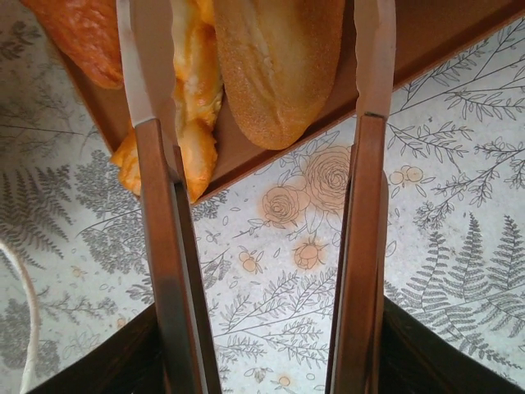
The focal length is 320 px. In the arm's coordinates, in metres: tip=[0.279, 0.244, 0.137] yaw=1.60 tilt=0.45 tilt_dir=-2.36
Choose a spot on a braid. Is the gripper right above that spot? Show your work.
Braid: pixel (193, 91)
Spot straight below the gripper: (327, 220)
Gap right in the picture ≈ -0.079 m
Gap up in the picture ≈ 0.083 m
Picture right, in the arm's axes = (cos(yaw), sin(yaw)) = (cos(1.60), sin(1.60)) = (-0.029, 1.000)
Picture up, in the arm's axes = (-sin(yaw), cos(yaw)) = (-1.000, -0.029)
Move = gap right × picture right + gap up × picture up = -0.079 × (-0.029, 1.000) + 0.083 × (-1.000, -0.029) = (-0.081, -0.081) m
New position = tip + move = (0.279, 0.244) + (-0.081, -0.081) = (0.198, 0.163) m
Distance to move = √((-0.081)² + (-0.081)²) = 0.115 m
Lined up (within 0.02 m)? 0.115 ≥ 0.02, so no
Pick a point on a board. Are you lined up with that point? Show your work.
Board: pixel (247, 157)
Spot straight below the gripper: (327, 220)
Gap right in the picture ≈ -0.054 m
Gap up in the picture ≈ 0.043 m
Picture right, in the arm's axes = (cos(yaw), sin(yaw)) = (cos(1.60), sin(1.60)) = (-0.029, 1.000)
Picture up, in the arm's axes = (-sin(yaw), cos(yaw)) = (-1.000, -0.029)
Move = gap right × picture right + gap up × picture up = -0.054 × (-0.029, 1.000) + 0.043 × (-1.000, -0.029) = (-0.041, -0.055) m
New position = tip + move = (0.279, 0.244) + (-0.041, -0.055) = (0.238, 0.189) m
Distance to move = √((-0.041)² + (-0.055)²) = 0.069 m
Lined up (within 0.02 m)? 0.069 ≥ 0.02, so no
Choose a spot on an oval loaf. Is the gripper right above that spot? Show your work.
Oval loaf: pixel (279, 66)
Spot straight below the gripper: (327, 220)
Gap right in the picture ≈ -0.016 m
Gap up in the picture ≈ 0.088 m
Picture right, in the arm's axes = (cos(yaw), sin(yaw)) = (cos(1.60), sin(1.60)) = (-0.029, 1.000)
Picture up, in the arm's axes = (-sin(yaw), cos(yaw)) = (-1.000, -0.029)
Move = gap right × picture right + gap up × picture up = -0.016 × (-0.029, 1.000) + 0.088 × (-1.000, -0.029) = (-0.088, -0.019) m
New position = tip + move = (0.279, 0.244) + (-0.088, -0.019) = (0.191, 0.225) m
Distance to move = √((-0.088)² + (-0.019)²) = 0.090 m
Lined up (within 0.02 m)? 0.090 ≥ 0.02, so no
